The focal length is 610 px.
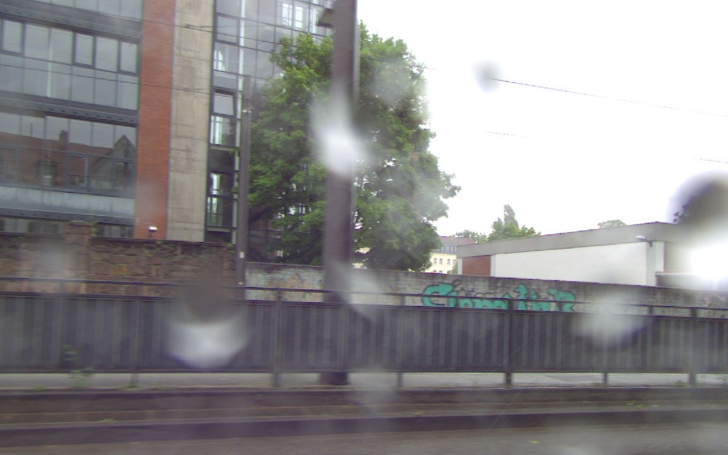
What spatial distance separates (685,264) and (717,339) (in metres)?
22.6

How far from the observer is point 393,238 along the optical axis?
22.4 meters

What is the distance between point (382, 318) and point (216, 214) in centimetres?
2432

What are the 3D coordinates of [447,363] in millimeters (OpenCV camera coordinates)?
(983, 1538, 7092)

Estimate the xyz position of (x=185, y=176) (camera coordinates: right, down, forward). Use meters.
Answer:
(-7.84, -2.12, 26.41)

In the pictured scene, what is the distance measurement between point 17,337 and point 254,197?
19.1m

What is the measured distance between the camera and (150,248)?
47.9ft

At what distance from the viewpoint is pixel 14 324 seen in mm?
5404

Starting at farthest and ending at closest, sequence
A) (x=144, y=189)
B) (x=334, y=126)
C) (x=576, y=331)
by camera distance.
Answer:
(x=144, y=189), (x=576, y=331), (x=334, y=126)

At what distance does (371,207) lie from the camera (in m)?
21.8

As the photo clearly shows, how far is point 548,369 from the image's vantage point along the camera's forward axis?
291 inches

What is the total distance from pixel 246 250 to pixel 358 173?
401 inches

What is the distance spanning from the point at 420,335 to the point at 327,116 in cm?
259

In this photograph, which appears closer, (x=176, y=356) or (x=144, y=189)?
(x=176, y=356)

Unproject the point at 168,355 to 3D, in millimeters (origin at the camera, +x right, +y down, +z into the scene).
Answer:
(-2080, 1300, 6245)

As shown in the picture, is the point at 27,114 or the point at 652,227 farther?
the point at 652,227

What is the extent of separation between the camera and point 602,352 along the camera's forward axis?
25.6 feet

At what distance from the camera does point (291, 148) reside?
2380cm

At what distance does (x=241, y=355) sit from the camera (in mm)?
6380

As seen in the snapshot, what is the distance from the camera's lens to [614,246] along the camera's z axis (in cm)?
2957

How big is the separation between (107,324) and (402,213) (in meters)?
18.0

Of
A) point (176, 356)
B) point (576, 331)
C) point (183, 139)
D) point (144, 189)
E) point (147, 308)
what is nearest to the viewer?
point (147, 308)

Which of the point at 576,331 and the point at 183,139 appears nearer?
the point at 576,331
